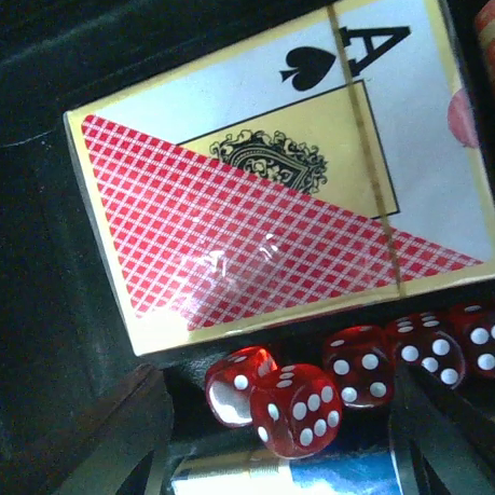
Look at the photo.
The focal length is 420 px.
Could you estimate how far the red die at pixel (294, 400) is from the fingertips of the gripper?
Answer: 0.5cm
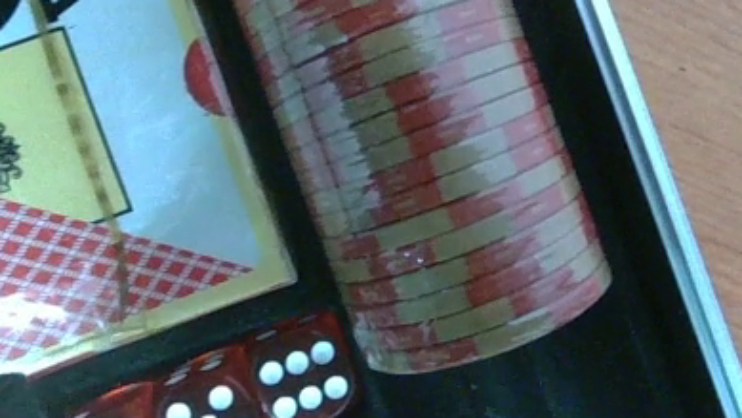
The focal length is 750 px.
Could you estimate how far the red die at pixel (306, 376) is from the fingertips of the gripper?
1: 2.6cm
2: 5.2cm
3: 0.6cm
4: 1.3cm
Answer: 1
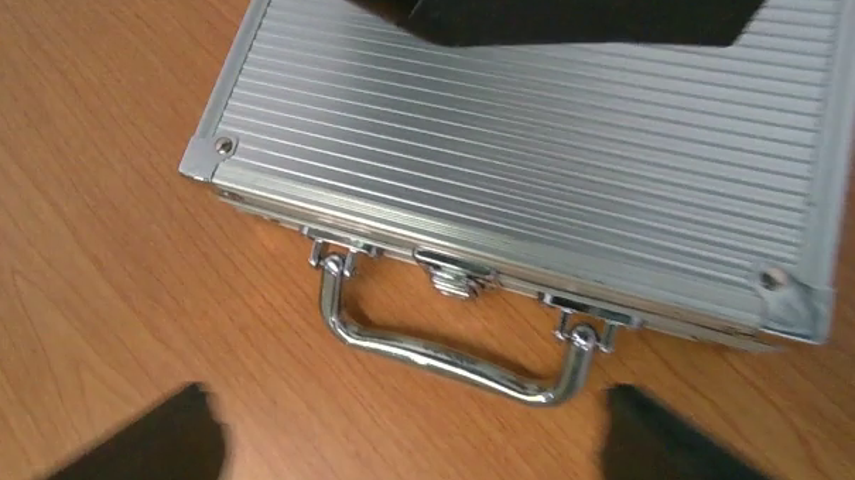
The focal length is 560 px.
Could you estimate how far the handle at pixel (433, 357) is from the fingertips of the gripper?
1: 6.2cm
2: 11.6cm
3: 21.8cm
Answer: 2
